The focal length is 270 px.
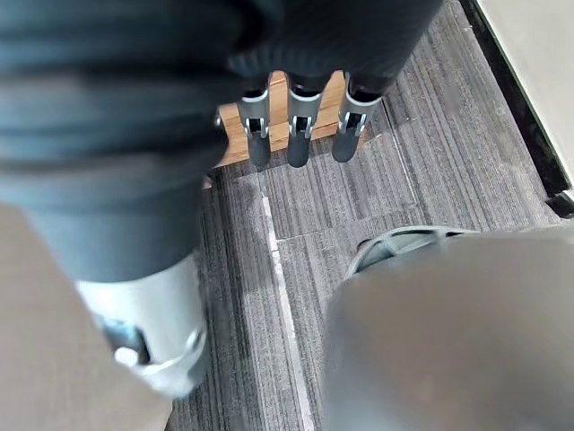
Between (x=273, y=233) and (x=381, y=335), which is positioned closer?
(x=381, y=335)

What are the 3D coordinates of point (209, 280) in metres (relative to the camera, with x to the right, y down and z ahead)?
(-0.171, 0.132, 0.657)

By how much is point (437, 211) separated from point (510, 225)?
0.457 feet

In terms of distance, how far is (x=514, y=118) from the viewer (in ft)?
1.96

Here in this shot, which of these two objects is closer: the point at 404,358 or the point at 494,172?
the point at 404,358

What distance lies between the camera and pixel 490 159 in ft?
1.93

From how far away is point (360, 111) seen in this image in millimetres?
125

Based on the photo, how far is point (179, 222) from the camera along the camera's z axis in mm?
69

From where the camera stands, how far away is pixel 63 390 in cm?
32.3

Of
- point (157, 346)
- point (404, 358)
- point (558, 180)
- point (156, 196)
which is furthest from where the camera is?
point (558, 180)

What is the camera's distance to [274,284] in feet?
2.04

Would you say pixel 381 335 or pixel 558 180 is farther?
pixel 558 180

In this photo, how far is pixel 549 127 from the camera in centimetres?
57.4

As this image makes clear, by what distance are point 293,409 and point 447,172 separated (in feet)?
1.95

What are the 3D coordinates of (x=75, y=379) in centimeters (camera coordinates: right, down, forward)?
(-25.8, 19.4, 34.0)

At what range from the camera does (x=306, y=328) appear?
0.58 meters

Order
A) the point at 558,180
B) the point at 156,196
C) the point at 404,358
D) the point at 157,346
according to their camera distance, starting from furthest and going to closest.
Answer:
the point at 558,180 → the point at 404,358 → the point at 157,346 → the point at 156,196

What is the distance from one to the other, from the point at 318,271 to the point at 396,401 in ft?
1.59

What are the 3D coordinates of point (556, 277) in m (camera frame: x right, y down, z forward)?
(0.140, 0.026, 0.135)

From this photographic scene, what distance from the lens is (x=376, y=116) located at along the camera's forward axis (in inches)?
26.10

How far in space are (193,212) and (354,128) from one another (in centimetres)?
10.1

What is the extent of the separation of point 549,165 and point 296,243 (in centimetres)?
56.2

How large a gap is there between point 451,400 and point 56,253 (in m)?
0.15
